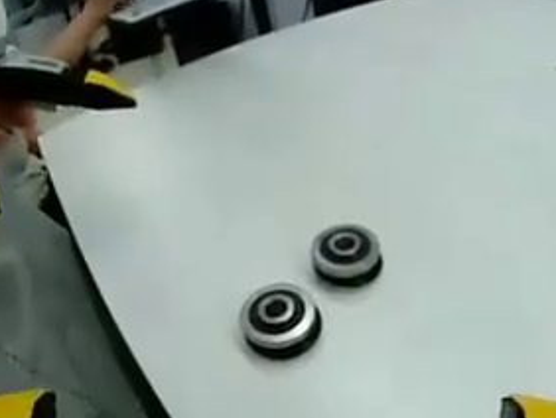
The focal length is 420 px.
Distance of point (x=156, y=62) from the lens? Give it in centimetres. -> 316.1 cm
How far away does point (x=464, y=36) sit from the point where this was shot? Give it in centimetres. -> 60.0 cm
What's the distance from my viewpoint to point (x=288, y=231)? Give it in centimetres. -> 29.9 cm
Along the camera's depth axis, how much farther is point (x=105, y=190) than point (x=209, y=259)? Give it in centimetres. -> 9.7 cm
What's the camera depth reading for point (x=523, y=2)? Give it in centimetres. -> 78.3 cm
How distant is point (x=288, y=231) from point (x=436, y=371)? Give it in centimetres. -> 14.5 cm
